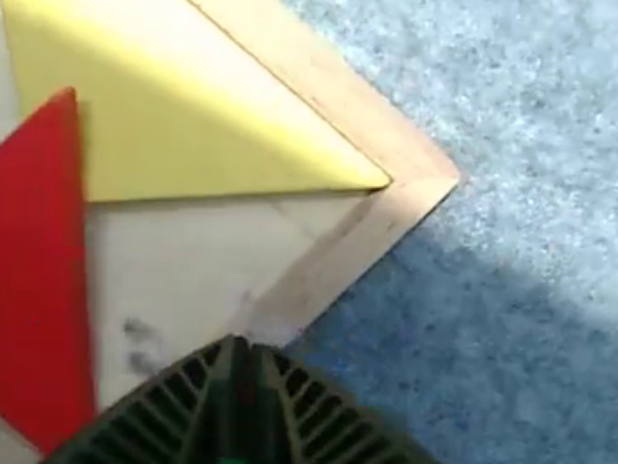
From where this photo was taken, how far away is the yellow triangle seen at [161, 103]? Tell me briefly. Its depth is about 13.8 cm.
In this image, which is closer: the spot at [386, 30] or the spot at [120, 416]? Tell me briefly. The spot at [120, 416] is in front.
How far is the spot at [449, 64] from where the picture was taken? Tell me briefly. About 14.4 cm from the camera.
